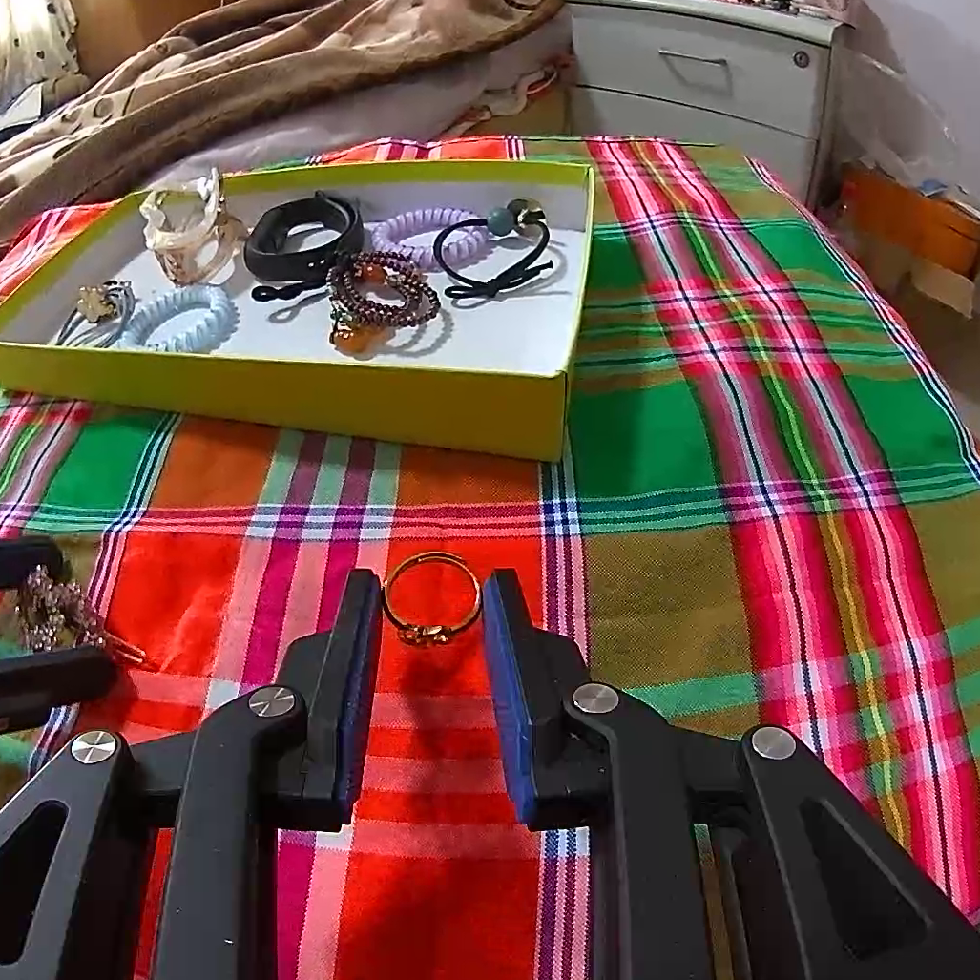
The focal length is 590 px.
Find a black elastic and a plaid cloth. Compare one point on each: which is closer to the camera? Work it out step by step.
Black elastic: at (300, 272), depth: about 24.8 cm
Plaid cloth: at (772, 526), depth: about 14.4 cm
Comparison: 14.4 < 24.8
Closer: plaid cloth
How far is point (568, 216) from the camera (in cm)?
25.5
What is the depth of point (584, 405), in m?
0.185
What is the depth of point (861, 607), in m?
0.123
